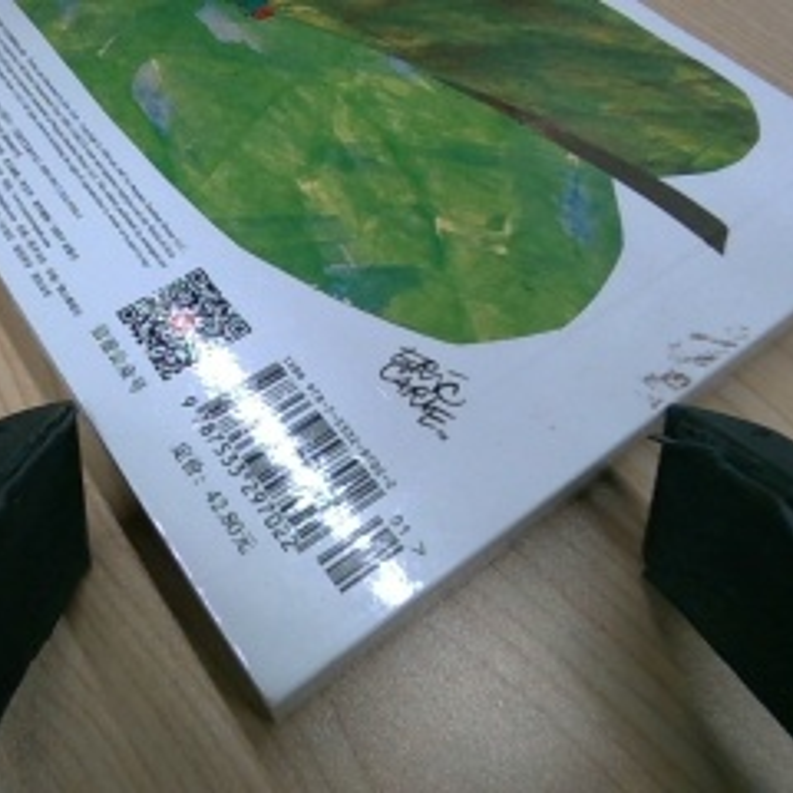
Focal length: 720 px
Before I do anything, I need to know how wide the barcode near x=312, y=487 is. Tell me briefly.
Answer:
Maybe 1.3 centimeters.
How long is the barcode near x=312, y=487, as best you can tell? Tell me briefly.
Answer:
close to 2.1 centimeters
Quick one: depth of the book? Tell me briefly.
Answer:
9.7 centimeters.
